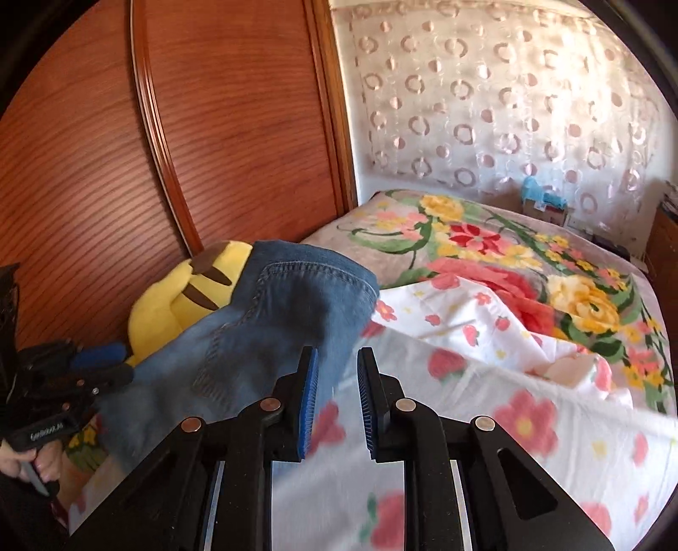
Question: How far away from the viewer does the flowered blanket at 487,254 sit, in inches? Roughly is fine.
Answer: The flowered blanket at 487,254 sits about 29 inches away.

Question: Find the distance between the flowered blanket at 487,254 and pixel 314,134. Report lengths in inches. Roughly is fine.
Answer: Best guess: 30 inches.

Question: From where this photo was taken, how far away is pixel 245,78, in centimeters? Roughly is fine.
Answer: That's 56 centimeters.

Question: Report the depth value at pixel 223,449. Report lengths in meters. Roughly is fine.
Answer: 0.06 meters, roughly.

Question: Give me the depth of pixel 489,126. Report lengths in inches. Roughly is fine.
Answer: Pixel 489,126 sits about 45 inches away.

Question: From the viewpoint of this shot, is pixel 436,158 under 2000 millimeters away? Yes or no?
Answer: Yes.

